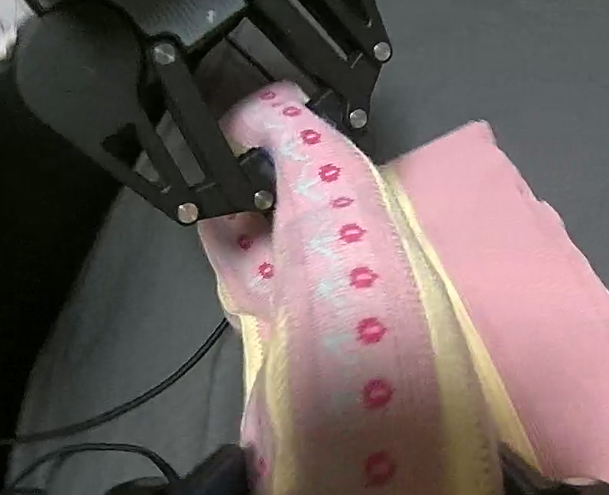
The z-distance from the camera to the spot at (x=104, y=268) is 41 cm.
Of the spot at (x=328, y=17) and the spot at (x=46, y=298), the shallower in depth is the spot at (x=328, y=17).
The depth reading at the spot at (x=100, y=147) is 17 cm.
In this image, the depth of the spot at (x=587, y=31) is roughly 36 cm.
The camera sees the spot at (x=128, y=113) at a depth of 17 cm.
